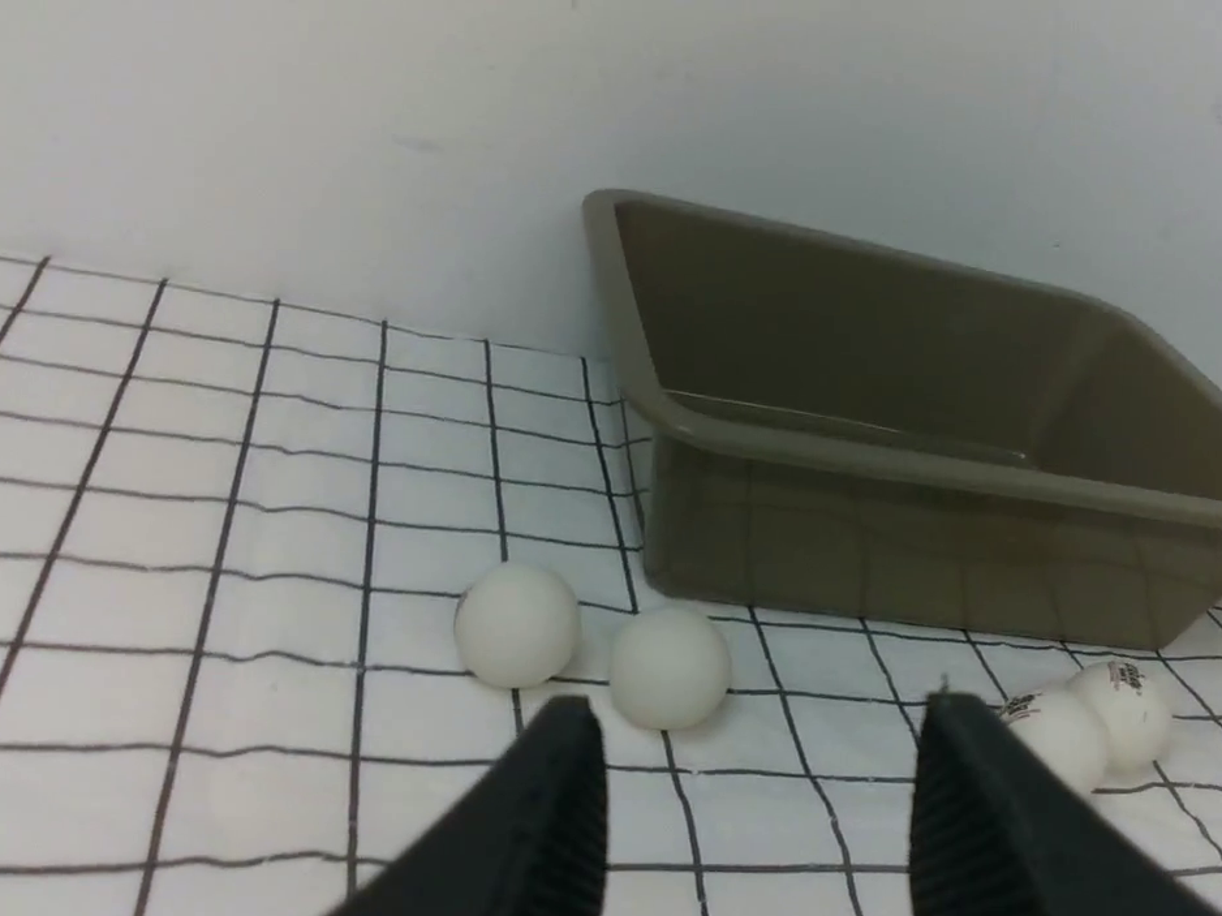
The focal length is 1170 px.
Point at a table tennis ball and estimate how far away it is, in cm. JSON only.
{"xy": [519, 610], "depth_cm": 36.4}
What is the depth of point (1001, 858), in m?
0.090
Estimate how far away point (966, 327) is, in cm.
59.6
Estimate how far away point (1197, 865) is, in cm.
40.3
